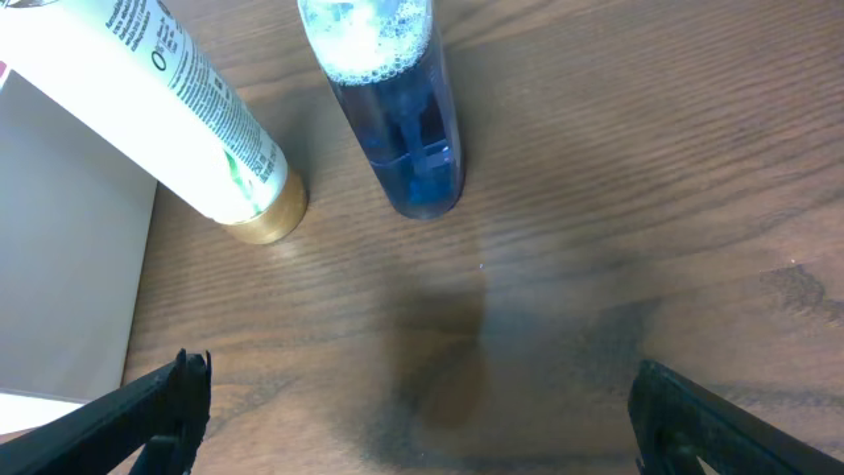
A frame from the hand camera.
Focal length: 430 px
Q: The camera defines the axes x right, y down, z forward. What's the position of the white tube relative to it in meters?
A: -0.087, -0.049, 0.146
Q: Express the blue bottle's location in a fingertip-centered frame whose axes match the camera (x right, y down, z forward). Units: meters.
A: -0.007, -0.079, 0.056
